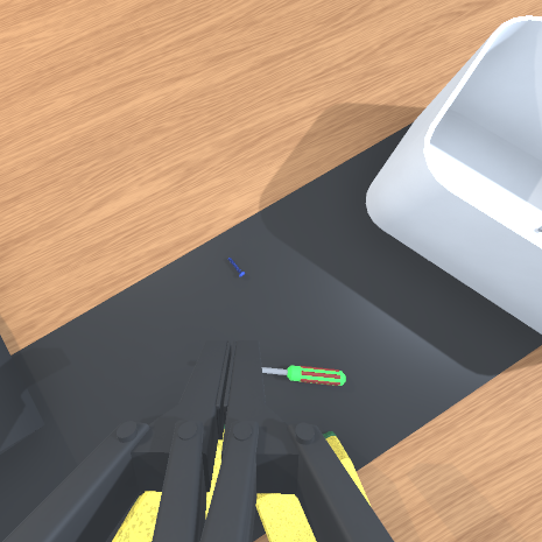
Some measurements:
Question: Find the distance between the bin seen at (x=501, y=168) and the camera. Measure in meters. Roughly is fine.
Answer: ~0.25 meters

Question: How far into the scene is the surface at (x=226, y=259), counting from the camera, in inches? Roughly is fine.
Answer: ~9 inches

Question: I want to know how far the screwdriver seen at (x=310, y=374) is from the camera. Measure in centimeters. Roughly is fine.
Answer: ~21 centimeters

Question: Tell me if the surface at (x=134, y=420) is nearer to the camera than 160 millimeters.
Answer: no

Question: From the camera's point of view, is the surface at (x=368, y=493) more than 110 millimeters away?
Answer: yes

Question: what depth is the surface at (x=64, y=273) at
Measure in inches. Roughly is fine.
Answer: ~8 inches

